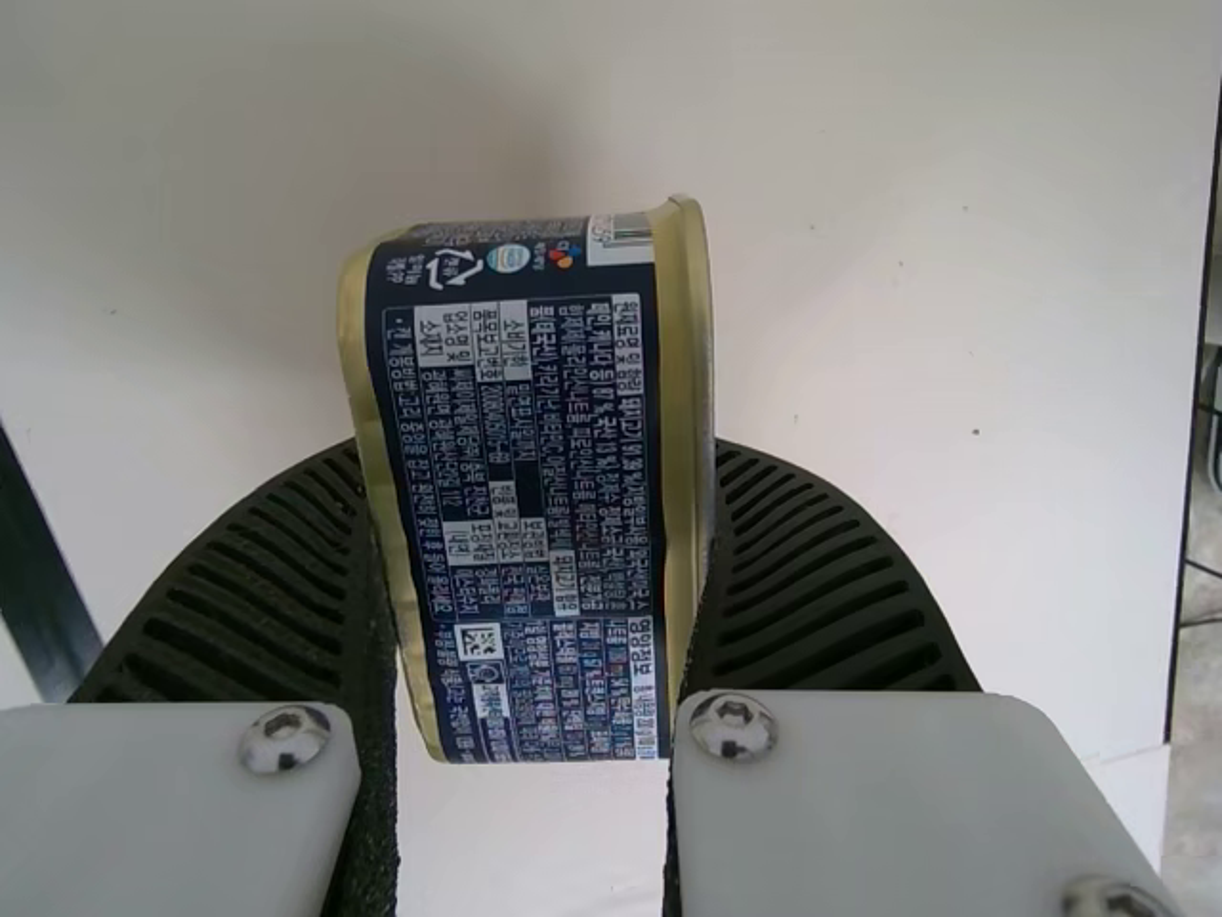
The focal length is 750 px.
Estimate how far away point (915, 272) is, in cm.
19.1
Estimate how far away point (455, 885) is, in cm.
23.1
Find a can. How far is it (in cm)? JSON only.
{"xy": [527, 358], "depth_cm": 9.3}
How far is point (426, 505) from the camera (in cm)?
9.9
